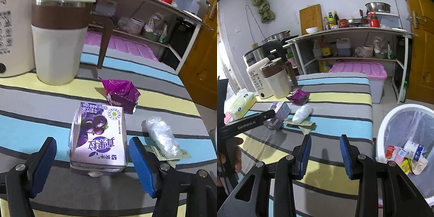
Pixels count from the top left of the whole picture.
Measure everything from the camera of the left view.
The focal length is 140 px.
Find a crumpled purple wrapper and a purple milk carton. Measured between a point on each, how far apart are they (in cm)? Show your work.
Crumpled purple wrapper: at (121, 91), depth ≈ 18.5 cm
Purple milk carton: at (99, 139), depth ≈ 12.6 cm
Offset in the image plane ≈ 5.9 cm
Depth offset = 18.5 − 12.6 = 5.9 cm
Straight-line distance = √(offset in the image plane² + depth offset²) = √(5.9² + 5.9²) = 8.3 cm
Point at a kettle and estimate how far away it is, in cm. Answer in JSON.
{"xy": [9, 30], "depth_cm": 16.1}
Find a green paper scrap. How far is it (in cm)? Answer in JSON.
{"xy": [184, 153], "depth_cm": 14.3}
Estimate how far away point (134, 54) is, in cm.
83.8
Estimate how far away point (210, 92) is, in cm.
104.3
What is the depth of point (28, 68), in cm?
22.7
